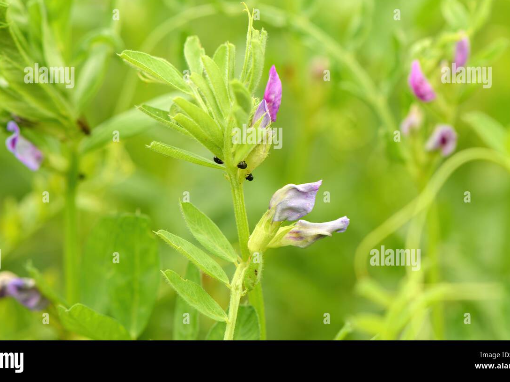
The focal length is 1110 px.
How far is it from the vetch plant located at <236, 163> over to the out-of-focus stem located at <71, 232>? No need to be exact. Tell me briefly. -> Best guess: 0.08 meters.
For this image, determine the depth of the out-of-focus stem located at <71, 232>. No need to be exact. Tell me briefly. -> 0.29 meters.
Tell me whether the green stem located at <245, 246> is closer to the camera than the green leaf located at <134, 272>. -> yes
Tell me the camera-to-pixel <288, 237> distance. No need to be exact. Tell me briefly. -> 0.24 meters.
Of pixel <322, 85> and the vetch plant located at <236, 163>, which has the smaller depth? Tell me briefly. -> That would be the vetch plant located at <236, 163>.
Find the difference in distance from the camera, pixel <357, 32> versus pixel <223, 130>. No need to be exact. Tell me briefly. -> Just about 0.09 meters.
